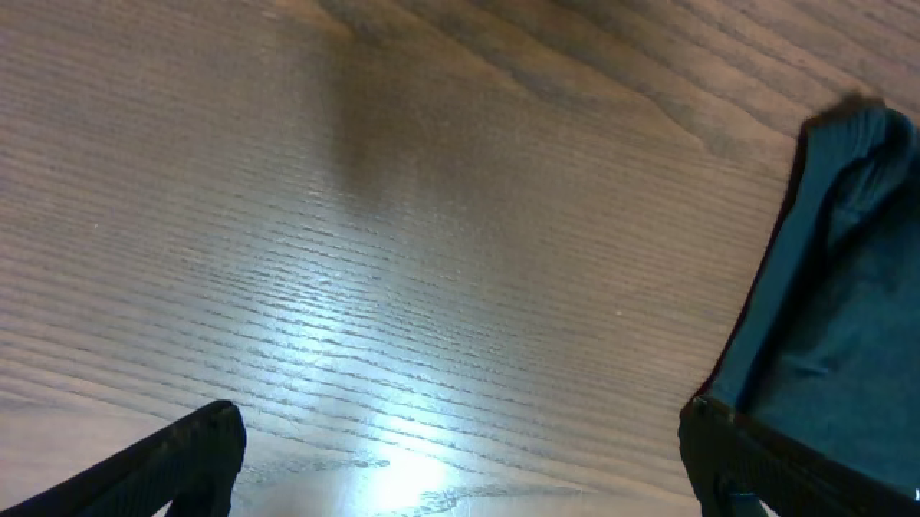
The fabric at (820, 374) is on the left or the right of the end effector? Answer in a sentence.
In this image, the fabric at (820, 374) sits on the gripper's right.

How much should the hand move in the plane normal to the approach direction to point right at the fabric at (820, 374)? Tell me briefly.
Move the gripper 19.1cm right and 9.2cm down.

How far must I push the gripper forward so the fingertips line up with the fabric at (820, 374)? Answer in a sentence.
For the fingertips to be even with the fabric at (820, 374), the arm must advance 12.5cm.

